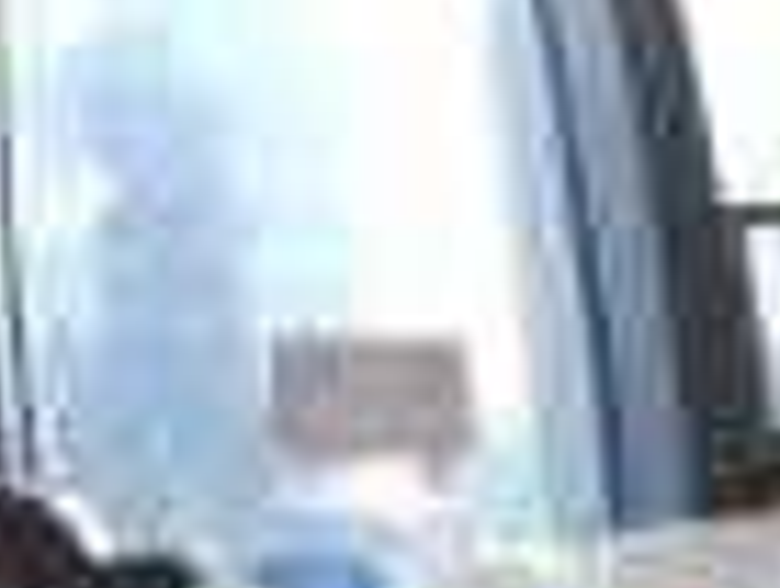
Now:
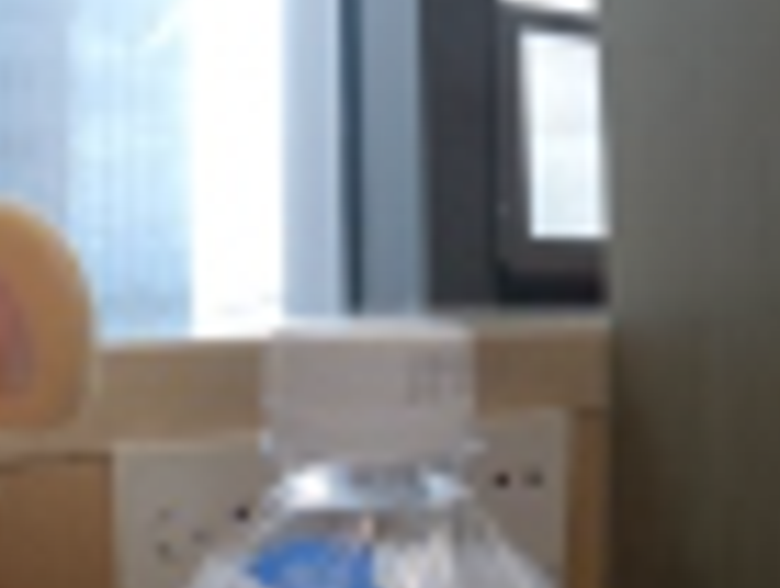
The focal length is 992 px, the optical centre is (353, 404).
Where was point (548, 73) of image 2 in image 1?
[773, 266]
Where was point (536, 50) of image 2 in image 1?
[761, 246]
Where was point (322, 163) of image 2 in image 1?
[570, 377]
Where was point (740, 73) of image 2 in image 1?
out of view
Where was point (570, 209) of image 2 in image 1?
out of view
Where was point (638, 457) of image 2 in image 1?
out of view
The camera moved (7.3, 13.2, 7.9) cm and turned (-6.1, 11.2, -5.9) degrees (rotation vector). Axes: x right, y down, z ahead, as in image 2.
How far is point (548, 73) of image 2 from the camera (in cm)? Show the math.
Match in image 1: (773, 266)
Lens distortion: too large to triangulate
Depth ≈ 108.7 cm
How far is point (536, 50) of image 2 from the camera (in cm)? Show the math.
Match in image 1: (761, 246)
Lens distortion: too large to triangulate
Depth ≈ 107.4 cm
